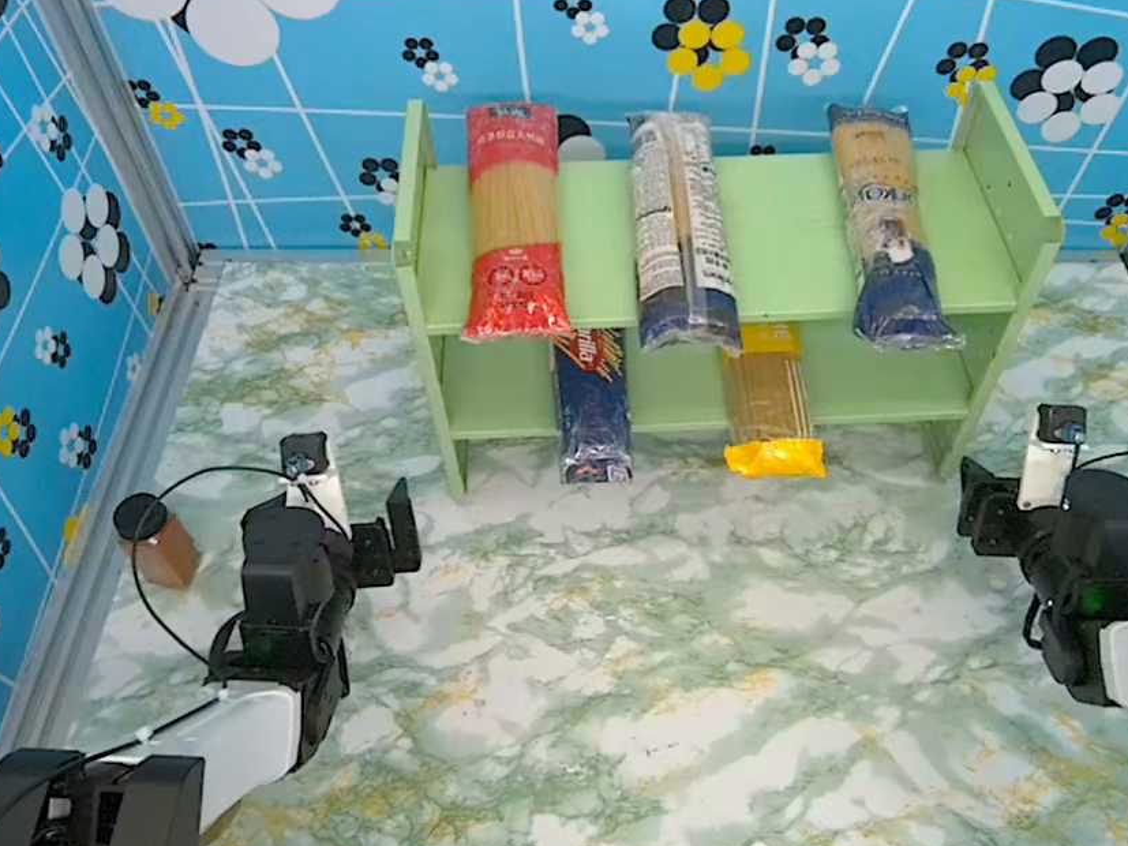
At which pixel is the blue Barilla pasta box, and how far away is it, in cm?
(594, 410), 87.5 cm
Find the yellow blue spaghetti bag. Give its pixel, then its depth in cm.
(899, 302), 76.2 cm
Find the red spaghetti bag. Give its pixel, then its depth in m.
(516, 273), 0.779 m
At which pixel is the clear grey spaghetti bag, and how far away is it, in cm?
(685, 280), 78.6 cm
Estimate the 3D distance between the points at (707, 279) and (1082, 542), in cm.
33.9
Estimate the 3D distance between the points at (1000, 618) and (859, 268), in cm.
38.0
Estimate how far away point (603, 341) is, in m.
0.932
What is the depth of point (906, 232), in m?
0.815
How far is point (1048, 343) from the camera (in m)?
1.138
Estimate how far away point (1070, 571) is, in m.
0.736
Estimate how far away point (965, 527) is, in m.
0.892
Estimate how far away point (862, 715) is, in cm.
87.5
